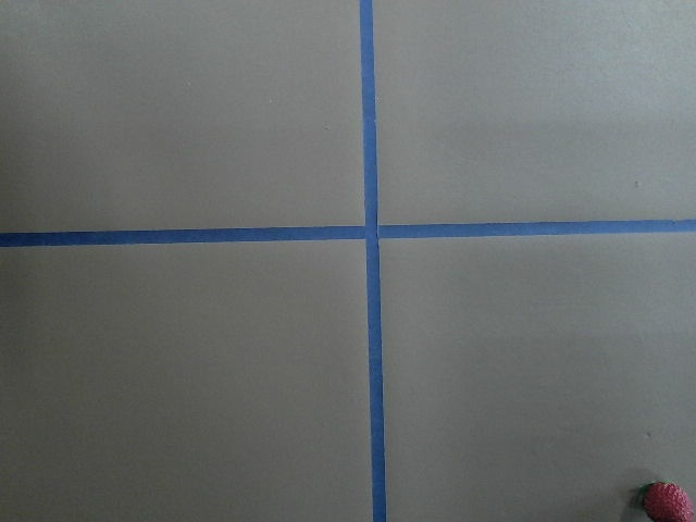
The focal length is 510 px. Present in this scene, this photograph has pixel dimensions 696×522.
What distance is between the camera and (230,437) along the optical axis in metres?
0.368

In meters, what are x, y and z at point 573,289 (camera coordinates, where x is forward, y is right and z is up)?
(0.382, 0.170, -0.020)

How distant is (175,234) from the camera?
370 millimetres

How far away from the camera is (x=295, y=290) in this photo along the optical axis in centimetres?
37.3

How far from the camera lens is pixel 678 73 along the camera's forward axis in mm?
390

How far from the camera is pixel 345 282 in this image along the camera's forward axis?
374mm

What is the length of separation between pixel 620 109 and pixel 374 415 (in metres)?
0.299

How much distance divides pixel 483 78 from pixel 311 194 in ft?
0.514

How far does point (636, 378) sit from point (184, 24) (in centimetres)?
43.1

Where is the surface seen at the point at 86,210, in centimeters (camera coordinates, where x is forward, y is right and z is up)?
(36.7, -19.0, 3.9)

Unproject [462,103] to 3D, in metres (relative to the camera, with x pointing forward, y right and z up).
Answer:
(0.381, 0.086, 0.121)

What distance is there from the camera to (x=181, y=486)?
366 millimetres

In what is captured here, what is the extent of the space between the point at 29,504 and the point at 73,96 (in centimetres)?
29.7

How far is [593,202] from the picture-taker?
384 mm

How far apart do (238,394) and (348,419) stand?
0.270ft

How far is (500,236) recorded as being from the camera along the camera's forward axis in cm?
38.1

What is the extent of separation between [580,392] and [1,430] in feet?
1.394

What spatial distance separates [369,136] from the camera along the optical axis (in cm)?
37.8
